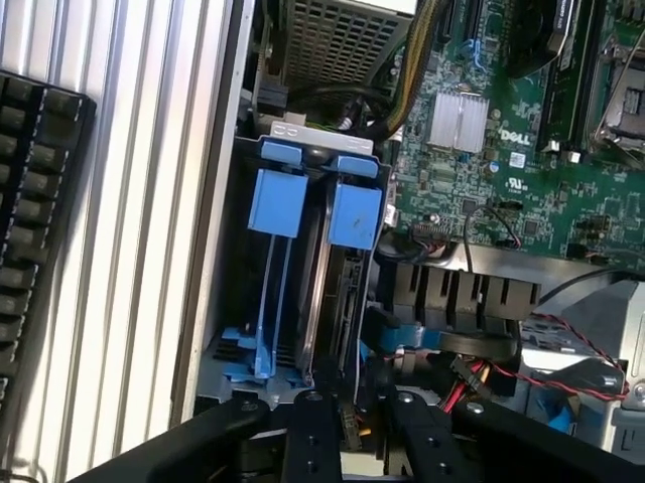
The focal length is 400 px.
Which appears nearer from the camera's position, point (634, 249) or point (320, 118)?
point (320, 118)

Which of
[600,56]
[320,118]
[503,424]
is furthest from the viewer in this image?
[600,56]

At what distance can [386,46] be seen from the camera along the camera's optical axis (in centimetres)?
19.0

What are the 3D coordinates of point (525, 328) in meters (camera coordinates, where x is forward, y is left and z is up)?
(0.320, -0.166, -0.067)

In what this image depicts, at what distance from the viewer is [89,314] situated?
316mm

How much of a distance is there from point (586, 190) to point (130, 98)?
386 mm

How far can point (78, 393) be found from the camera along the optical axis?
320 millimetres

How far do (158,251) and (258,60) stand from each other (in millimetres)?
198

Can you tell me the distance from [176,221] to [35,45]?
0.167m

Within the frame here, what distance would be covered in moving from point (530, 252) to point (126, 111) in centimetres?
35.1

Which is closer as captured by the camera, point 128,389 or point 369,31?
point 369,31

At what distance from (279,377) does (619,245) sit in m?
0.325

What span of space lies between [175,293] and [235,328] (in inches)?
5.27

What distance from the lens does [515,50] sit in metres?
0.292

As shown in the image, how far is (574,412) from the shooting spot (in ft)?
0.687

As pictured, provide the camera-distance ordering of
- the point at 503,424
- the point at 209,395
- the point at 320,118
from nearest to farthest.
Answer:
the point at 503,424, the point at 209,395, the point at 320,118

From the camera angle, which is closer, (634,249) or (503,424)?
(503,424)

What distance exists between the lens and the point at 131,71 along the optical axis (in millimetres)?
308

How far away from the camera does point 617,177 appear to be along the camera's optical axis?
342 millimetres

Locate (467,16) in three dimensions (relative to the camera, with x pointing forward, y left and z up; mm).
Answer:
(317, -117, 186)

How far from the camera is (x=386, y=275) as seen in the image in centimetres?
25.5

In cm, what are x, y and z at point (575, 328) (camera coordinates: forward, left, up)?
(29.9, -19.3, -6.3)

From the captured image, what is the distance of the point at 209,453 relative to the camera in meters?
0.086
